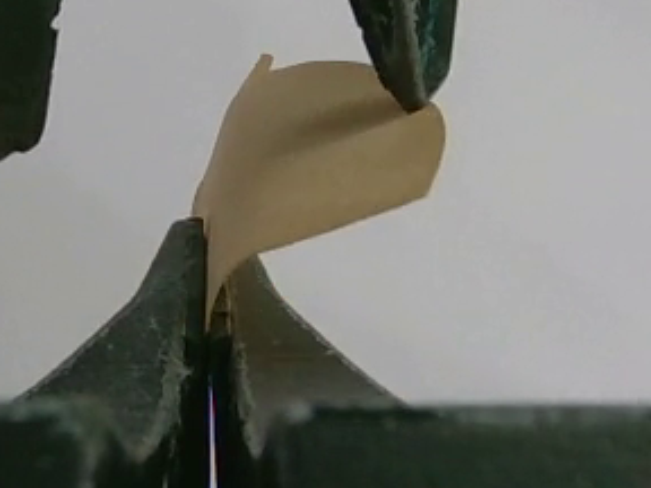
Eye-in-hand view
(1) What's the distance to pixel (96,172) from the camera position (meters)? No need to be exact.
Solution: Depth: 0.65 meters.
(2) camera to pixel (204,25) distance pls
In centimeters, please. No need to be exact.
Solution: It's 66 centimeters away.
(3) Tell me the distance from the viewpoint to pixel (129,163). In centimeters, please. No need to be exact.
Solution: Somewhere near 65 centimeters.
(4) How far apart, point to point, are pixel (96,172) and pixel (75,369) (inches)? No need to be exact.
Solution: roughly 23 inches
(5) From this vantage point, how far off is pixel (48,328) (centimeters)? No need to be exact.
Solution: Estimated at 65 centimeters.
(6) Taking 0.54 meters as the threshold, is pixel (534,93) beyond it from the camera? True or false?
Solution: True.
